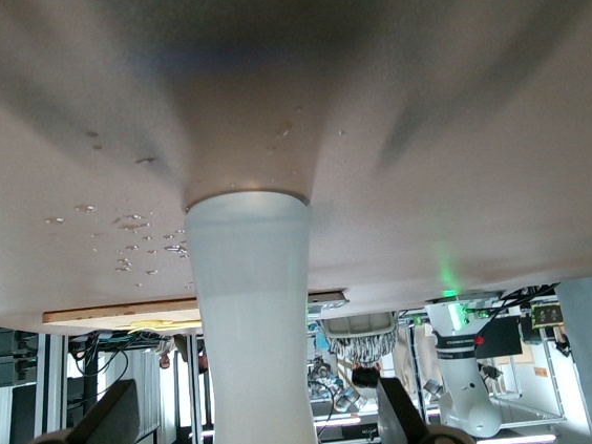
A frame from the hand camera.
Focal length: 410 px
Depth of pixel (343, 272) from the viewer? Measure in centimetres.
About 51.1 cm.
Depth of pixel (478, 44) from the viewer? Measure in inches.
About 4.5 in.
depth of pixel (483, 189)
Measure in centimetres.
About 24.3 cm.
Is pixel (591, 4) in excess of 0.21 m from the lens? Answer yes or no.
No.
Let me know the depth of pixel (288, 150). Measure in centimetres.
About 16.6 cm.
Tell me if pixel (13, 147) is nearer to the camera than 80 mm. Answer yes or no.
No.
